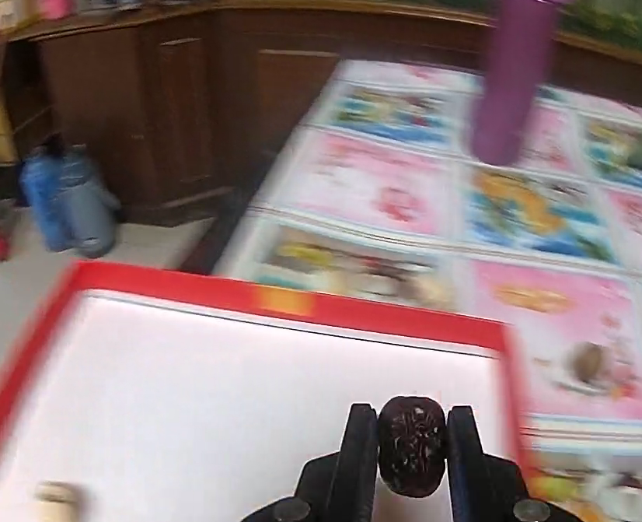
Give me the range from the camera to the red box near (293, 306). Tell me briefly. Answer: Depth: 26.2 cm.
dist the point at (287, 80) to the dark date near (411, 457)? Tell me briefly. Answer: It comes to 139.2 cm.
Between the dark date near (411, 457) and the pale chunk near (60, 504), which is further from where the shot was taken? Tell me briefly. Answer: The pale chunk is the farther one.
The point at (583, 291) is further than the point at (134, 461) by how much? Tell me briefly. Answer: 10.2 cm.
